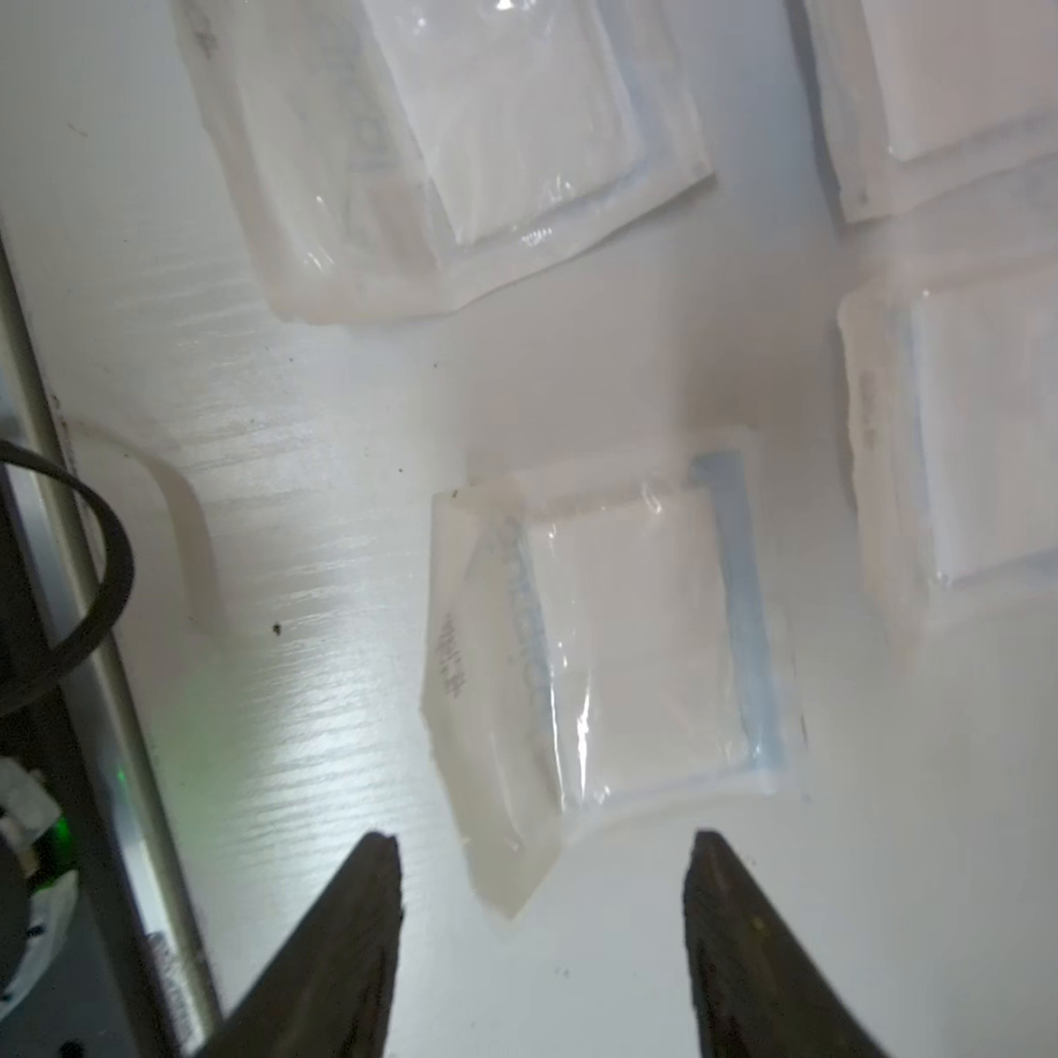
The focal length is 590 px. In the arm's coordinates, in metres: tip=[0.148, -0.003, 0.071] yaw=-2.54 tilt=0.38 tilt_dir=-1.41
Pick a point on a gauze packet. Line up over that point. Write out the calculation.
Gauze packet: pixel (615, 631)
Spot straight below the gripper: (503, 688)
Offset right in the image ≈ 0.031 m
Offset up in the image ≈ 0.014 m
Image right, in the arm's axes = (cos(yaw), sin(yaw)) = (cos(-2.54), sin(-2.54)) = (-0.824, -0.566)
Image up, in the arm's axes = (-sin(yaw), cos(yaw)) = (0.566, -0.824)
Move = offset right · image right + offset up · image up = 0.031 · (-0.824, -0.566) + 0.014 · (0.566, -0.824) = (-0.018, -0.029) m
Target = tip + move = (0.148, -0.003) + (-0.018, -0.029) = (0.130, -0.032) m
Distance to move = √((-0.018)² + (-0.029)²) = 0.034 m
Lined up to begin with (within 0.02 m)? 0.034 ≥ 0.02, so no
